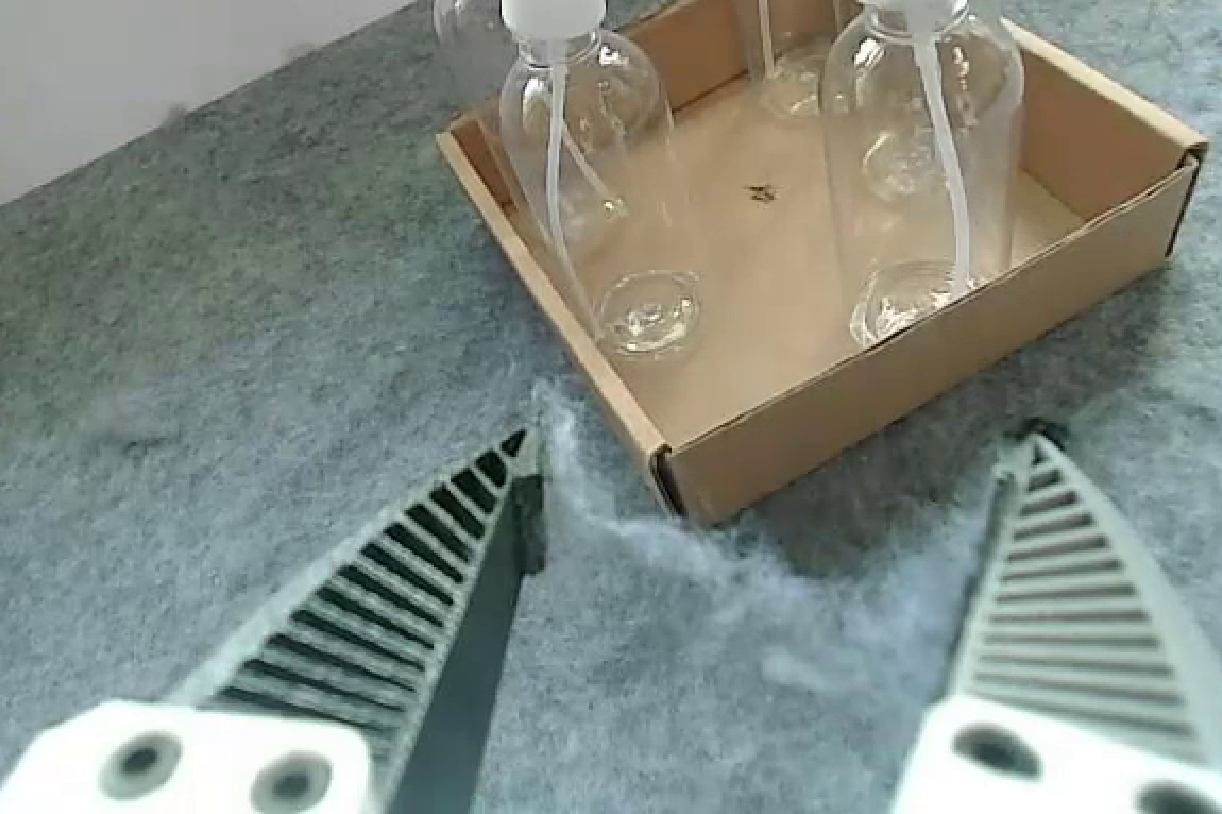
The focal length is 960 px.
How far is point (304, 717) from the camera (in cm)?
8.4
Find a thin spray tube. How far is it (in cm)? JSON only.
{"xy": [921, 32], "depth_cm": 18.6}
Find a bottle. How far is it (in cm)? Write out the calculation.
Pixel: (585, 117)
Opposite edges: (503, 107), (652, 66)
Size in the image = √((652 − 503)² + (107 − 66)²) = 155 px
Actual size ≈ 3.7 cm
Depth = focal length × actual size / size in the image = 960 × 3.7 / 155 = 22.9 cm
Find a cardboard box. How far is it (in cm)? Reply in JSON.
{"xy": [789, 404], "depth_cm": 21.6}
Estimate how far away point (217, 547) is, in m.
0.281
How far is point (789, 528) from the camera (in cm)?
23.5
